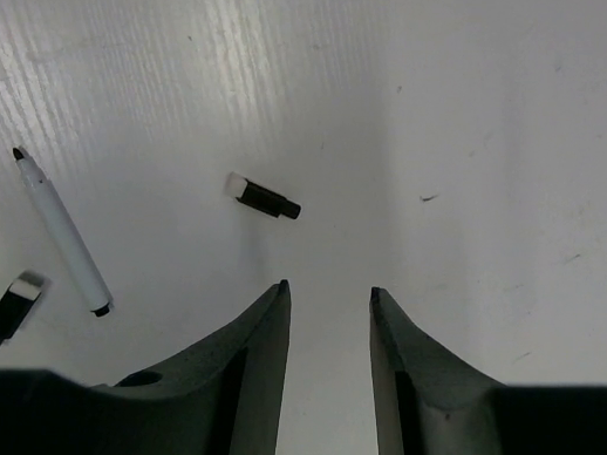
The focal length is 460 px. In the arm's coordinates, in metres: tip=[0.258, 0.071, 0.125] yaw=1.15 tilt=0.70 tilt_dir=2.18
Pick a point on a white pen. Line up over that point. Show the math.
White pen: pixel (47, 202)
Going straight down, the gripper lands at: (254, 214)
Error right in the image ≈ -0.096 m
Error up in the image ≈ 0.015 m
Image right, in the arm's axes = (cos(yaw), sin(yaw)) = (cos(1.15), sin(1.15)) = (0.408, 0.913)
Image up, in the arm's axes = (-sin(yaw), cos(yaw)) = (-0.913, 0.408)
Move = error right × image right + error up × image up = -0.096 × (0.408, 0.913) + 0.015 × (-0.913, 0.408) = (-0.053, -0.082) m
Target = tip + move = (0.258, 0.071) + (-0.053, -0.082) = (0.205, -0.011) m
Length of the move = √((-0.053)² + (-0.082)²) = 0.098 m
Lined up already (within 0.02 m)? 0.098 ≥ 0.02, so no
